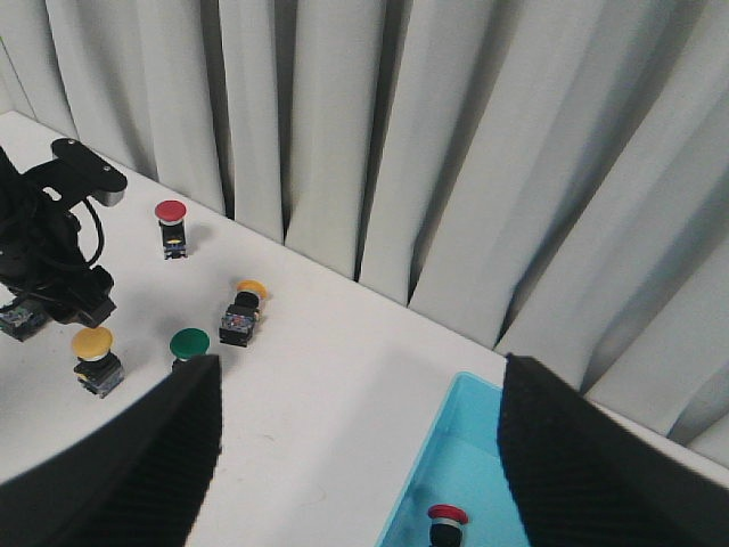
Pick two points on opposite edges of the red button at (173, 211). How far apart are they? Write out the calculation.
Actual size ≈ 3.8 cm
Edge pixels: (155, 211), (186, 211)
Apparent size = 186 − 155 = 31 px
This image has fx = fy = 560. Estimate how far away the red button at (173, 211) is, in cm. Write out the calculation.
Distance from the camera = focal length × actual size ÷ apparent size = 560 × 3.8 ÷ 31 = 68.6 cm
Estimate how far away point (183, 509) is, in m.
0.094
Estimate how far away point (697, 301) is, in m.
0.538
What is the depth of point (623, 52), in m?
0.451
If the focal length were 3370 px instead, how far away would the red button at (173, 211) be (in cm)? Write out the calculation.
Distance from the camera = focal length × actual size ÷ apparent size = 3370 × 3.8 ÷ 31 = 413.1 cm
